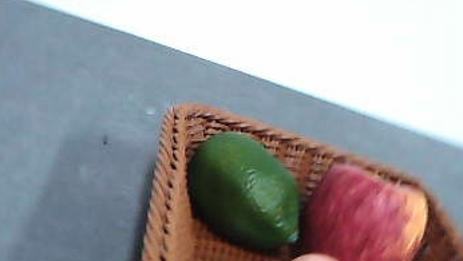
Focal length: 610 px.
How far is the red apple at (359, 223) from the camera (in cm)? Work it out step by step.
True size ≈ 6.8 cm
Opposite edges: (312, 196), (414, 255)
Size in pixels = √((414 − 312)² + (255 − 196)²) = 118 px
Depth = focal length × true size / size in pixels = 610 × 6.8 / 118 = 35.2 cm
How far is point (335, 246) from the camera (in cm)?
35.6
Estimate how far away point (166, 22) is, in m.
0.695
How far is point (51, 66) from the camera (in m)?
0.547
